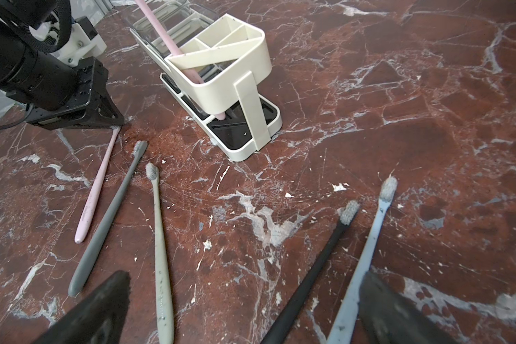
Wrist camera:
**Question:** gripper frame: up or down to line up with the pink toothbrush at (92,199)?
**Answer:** down

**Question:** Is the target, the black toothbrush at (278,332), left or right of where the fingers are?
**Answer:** right

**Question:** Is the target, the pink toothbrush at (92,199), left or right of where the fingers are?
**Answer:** left

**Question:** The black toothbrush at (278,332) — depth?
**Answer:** 179 mm

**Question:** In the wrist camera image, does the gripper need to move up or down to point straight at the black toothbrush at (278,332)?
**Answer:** down

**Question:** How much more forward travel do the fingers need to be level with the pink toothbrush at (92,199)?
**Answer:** 180 mm

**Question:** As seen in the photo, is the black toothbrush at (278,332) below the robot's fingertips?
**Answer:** yes

